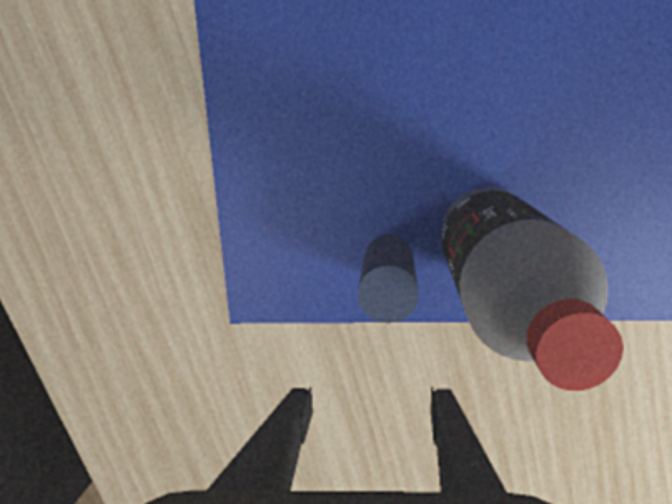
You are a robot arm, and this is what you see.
What's the camera's distance to the bottle located at <531, 288>? Use a full sentence.

Looking through the camera, the bottle located at <531, 288> is about 176 mm away.

Find the distance between the point at <534, 469> and the camera. Use a full sentence.

The point at <534, 469> is at a depth of 365 mm.

From this vantage point, how far off is the cylinder located at <388, 280>? Use a full sentence.

From the viewpoint of this photo, the cylinder located at <388, 280> is 259 mm away.

From where this photo was taken, how far away is the point at <107, 308>? Use a full sentence.

In camera coordinates, the point at <107, 308> has a depth of 365 mm.

